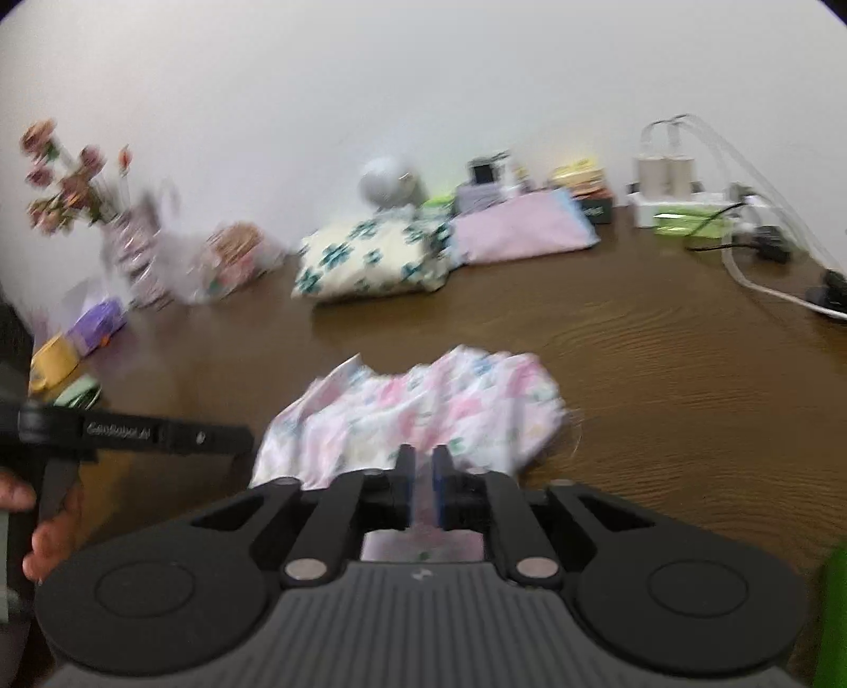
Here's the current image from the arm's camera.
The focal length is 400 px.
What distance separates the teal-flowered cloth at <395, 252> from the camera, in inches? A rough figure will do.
Around 14 inches
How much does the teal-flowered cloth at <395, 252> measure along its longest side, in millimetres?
Around 155 millimetres
